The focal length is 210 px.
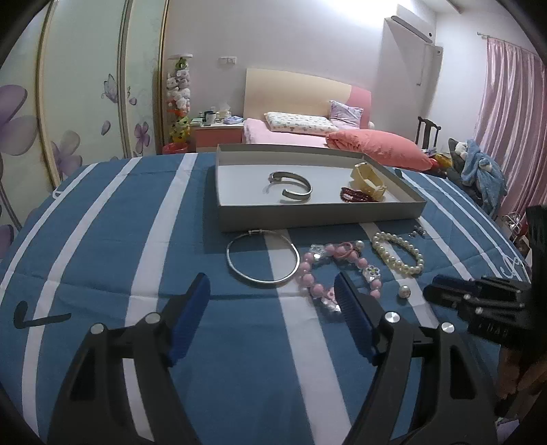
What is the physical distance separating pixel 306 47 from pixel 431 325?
2452 millimetres

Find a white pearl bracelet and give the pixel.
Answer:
(398, 252)

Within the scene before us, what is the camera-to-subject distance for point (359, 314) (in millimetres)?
80

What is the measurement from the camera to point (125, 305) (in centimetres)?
13.6

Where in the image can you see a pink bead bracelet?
(337, 270)

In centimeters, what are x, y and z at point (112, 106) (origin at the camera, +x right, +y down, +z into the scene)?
(-100.0, -72.3, 86.3)

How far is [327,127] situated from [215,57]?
1.331 metres

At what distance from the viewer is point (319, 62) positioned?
1738mm

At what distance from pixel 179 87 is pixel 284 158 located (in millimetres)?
1828

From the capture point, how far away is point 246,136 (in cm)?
167.0

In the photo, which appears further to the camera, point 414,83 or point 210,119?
point 414,83

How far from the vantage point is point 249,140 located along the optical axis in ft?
5.145

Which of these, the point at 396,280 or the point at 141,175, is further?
the point at 141,175

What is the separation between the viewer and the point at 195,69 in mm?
1573

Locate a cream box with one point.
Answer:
(369, 180)

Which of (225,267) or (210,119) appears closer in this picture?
(225,267)

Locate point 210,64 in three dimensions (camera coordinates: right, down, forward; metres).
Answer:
(-0.625, -1.571, 1.580)

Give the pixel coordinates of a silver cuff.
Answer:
[291,185]

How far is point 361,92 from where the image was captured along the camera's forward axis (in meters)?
1.947

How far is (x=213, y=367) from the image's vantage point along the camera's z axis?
0.379ft

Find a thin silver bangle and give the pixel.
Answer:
(261, 258)

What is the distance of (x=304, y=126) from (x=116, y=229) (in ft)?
5.891

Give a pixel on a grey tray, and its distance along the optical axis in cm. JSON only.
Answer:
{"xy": [307, 213], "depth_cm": 23.2}
